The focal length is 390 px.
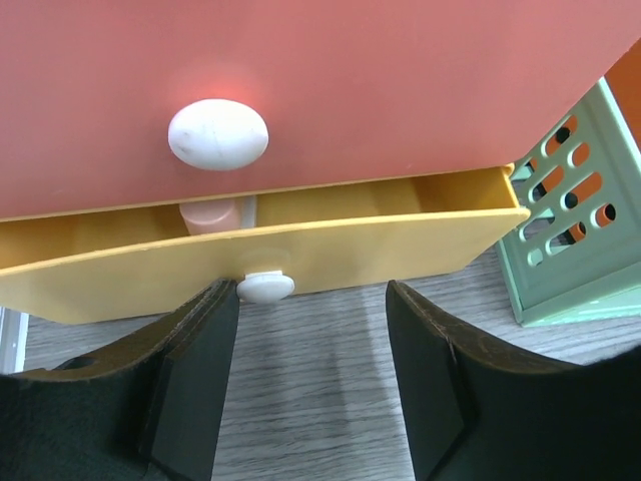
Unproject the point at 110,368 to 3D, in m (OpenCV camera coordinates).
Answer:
(-0.037, 0.022, 0.068)

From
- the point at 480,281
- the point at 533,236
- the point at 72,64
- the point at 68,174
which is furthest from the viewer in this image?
the point at 480,281

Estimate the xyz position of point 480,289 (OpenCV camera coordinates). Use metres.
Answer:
(0.078, 0.023, 0.194)

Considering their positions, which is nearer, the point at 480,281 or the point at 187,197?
the point at 187,197

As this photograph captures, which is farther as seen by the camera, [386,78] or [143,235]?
[143,235]

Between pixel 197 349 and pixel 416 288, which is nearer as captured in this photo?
pixel 197 349

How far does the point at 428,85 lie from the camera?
87 millimetres

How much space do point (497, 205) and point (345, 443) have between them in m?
0.115

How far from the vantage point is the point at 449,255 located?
0.157 m

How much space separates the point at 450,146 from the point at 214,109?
6.6cm

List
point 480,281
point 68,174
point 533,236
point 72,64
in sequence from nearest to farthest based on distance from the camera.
point 72,64, point 68,174, point 533,236, point 480,281

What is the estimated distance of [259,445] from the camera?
16.5cm

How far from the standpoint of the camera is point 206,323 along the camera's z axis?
0.343 ft

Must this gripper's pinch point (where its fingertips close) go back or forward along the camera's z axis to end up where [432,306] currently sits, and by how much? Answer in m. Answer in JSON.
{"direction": "back", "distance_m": 0.035}

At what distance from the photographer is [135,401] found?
0.064m

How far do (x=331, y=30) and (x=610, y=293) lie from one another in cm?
12.6

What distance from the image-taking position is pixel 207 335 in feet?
0.344

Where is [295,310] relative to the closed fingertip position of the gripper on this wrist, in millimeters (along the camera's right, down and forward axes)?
(-9, 14, 38)

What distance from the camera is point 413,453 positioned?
0.111m

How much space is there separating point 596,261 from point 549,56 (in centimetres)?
8.4

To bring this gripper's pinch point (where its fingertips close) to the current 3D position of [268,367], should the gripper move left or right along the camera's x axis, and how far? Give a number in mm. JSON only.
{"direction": "left", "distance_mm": 20}

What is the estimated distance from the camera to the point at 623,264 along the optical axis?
0.409 feet

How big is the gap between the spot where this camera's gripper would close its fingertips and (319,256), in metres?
0.019

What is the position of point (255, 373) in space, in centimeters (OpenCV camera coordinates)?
(-2.9, 5.9, 17.6)

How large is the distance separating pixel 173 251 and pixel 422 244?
0.083 m

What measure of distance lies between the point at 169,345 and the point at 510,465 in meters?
0.069

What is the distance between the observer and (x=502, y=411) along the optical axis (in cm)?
5.8
